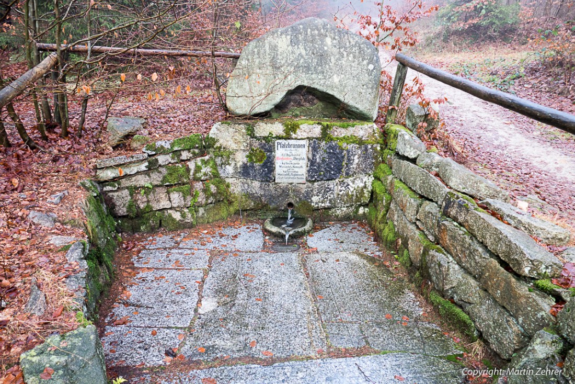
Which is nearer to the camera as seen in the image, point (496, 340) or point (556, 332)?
point (556, 332)

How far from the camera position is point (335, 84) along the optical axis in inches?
181

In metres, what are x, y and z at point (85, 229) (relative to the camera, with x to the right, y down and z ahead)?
(-2.03, 0.38, 3.18)

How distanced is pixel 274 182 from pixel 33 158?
312cm

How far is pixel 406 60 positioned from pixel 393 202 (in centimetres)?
205

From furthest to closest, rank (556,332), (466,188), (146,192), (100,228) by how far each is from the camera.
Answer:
1. (146,192)
2. (100,228)
3. (466,188)
4. (556,332)

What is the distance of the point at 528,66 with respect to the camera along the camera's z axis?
9.40 metres

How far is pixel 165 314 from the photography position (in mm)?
2986

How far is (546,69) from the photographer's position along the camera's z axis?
28.5 feet

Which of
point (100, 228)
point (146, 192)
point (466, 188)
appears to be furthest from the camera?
point (146, 192)

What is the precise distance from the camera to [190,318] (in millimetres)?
2957

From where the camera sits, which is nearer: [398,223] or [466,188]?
[466,188]

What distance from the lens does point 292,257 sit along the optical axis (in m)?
4.03

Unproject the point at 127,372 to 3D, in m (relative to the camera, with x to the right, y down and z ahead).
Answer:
(-1.20, 1.35, 2.37)

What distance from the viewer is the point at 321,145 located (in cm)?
474

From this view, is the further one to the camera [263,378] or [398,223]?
[398,223]

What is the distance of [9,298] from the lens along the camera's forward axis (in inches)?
86.5

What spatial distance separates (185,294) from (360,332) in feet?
5.86

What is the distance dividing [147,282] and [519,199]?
13.2 feet

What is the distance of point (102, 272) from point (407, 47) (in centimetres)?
1766

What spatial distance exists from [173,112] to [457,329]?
5198 mm

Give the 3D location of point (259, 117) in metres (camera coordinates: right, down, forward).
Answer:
(-0.44, -1.15, 4.86)

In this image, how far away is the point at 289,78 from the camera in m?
4.56
